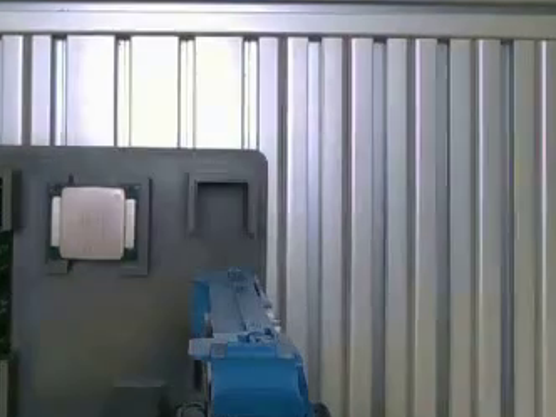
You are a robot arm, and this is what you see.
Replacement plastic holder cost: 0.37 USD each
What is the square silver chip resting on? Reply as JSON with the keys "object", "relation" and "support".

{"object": "square silver chip", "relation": "on", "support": "dark grey tray"}

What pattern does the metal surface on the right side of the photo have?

It has long, straight parallel ridges and grooves.

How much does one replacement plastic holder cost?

One replacement plastic holder costs 0.37 USD.

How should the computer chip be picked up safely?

Grip it gently by its edges and avoid touching the contacts underneath.

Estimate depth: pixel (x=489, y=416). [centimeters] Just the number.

42.9

